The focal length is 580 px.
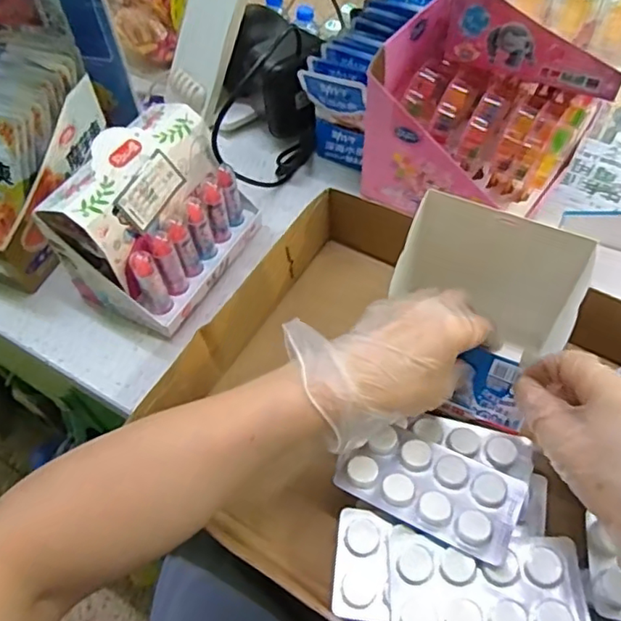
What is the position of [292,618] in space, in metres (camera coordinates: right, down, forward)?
(-0.019, 0.310, 0.584)

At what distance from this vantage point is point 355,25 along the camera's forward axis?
0.561m

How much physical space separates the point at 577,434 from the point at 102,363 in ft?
1.217

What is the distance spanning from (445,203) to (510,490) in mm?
197

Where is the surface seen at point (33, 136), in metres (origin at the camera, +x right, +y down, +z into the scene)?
(-0.231, -0.146, 0.483)

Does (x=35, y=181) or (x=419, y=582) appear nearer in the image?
(x=419, y=582)

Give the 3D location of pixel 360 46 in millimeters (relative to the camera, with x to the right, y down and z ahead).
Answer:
(48, -251, 551)

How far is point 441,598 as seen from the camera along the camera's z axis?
1.107 ft

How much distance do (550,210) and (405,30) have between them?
227mm

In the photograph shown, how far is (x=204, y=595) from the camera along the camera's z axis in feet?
2.033

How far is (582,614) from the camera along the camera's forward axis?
0.329 metres

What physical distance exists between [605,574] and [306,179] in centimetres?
43.6

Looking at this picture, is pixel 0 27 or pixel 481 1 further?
pixel 0 27

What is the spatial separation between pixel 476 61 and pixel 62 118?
355mm

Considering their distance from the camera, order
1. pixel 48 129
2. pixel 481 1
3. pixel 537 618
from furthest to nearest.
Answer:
1. pixel 48 129
2. pixel 481 1
3. pixel 537 618

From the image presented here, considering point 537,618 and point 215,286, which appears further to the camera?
point 215,286

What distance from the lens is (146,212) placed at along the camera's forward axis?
0.464 meters

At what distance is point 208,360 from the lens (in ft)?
1.483

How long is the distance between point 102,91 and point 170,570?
523 mm

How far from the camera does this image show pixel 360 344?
36.4cm

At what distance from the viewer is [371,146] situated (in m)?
0.541

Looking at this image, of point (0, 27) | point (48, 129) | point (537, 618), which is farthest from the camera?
point (0, 27)

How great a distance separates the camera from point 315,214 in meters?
0.503
